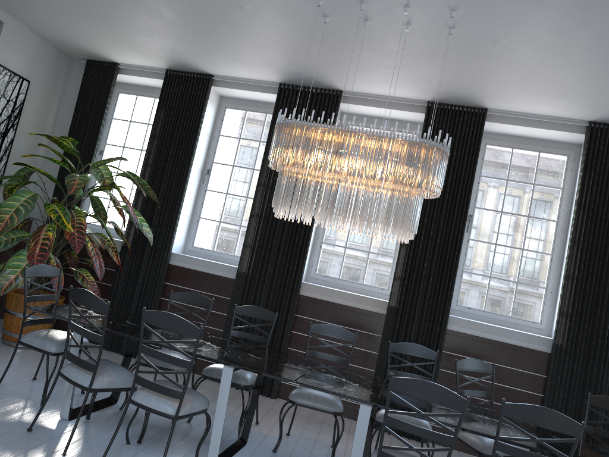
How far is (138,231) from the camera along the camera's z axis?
6009 mm

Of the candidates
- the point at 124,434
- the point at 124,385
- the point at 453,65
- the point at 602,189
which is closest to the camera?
the point at 124,385

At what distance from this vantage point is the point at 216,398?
4936mm

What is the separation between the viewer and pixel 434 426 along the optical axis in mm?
5026

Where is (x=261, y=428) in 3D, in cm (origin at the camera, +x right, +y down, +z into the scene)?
(-36, 183, 436)

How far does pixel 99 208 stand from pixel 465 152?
4019 mm

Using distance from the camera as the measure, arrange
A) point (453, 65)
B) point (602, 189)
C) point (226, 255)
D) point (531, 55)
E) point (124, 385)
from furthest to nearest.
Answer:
point (226, 255) > point (602, 189) > point (453, 65) > point (531, 55) > point (124, 385)

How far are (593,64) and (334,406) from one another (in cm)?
320

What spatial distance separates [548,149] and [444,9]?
2539 mm

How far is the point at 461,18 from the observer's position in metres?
3.71

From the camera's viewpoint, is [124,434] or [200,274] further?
[200,274]

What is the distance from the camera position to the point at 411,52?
173 inches

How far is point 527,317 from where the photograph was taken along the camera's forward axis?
17.4 ft

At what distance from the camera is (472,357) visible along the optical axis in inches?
198

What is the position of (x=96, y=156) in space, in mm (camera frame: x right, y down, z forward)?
(-2519, -618, 6367)

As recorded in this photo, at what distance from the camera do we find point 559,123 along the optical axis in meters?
5.19

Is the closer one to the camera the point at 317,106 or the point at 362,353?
the point at 362,353

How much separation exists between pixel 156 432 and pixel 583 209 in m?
4.19

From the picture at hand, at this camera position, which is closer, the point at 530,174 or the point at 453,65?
the point at 453,65

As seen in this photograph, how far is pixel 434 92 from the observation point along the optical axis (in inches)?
204

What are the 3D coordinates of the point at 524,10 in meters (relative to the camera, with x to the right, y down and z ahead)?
(1.43, -1.28, 3.44)

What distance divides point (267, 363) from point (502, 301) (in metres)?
2.94

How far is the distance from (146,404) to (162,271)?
2892 mm
